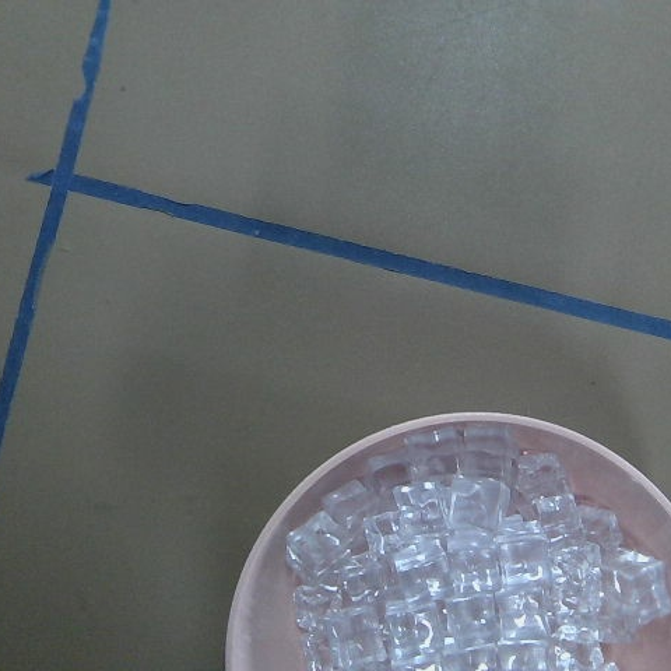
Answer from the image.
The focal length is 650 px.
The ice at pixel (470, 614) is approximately 0.02 m in width.
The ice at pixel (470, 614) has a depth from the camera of 0.30 m.
